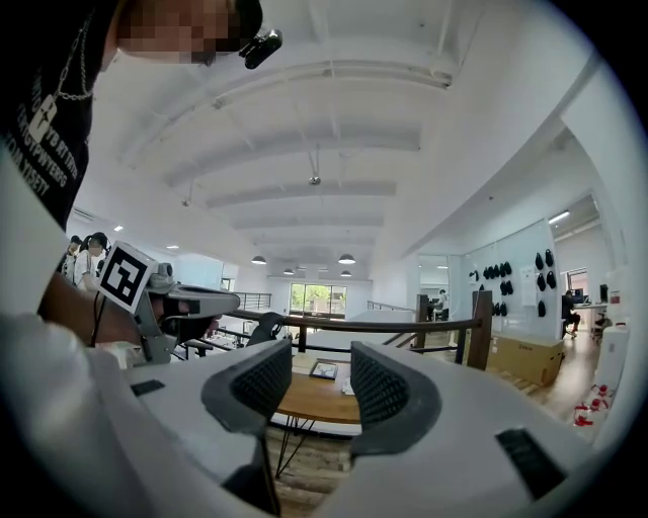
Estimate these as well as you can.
Pixel (431, 266) appears at a camera distance of 3.84 metres.
The range from the camera to the table seen at (310, 402) is 0.54 metres.
Of pixel (433, 158) and pixel (263, 130), the more distant from the viewpoint is pixel (263, 130).
The camera sees pixel (460, 254) at a depth of 3.31 metres.
In camera coordinates, pixel (308, 141) has a depth of 2.13 metres.
Relative to the camera, pixel (238, 182) sits at a depth of 3.17 metres.
Pixel (250, 216) appears at a camera distance of 4.59 metres.
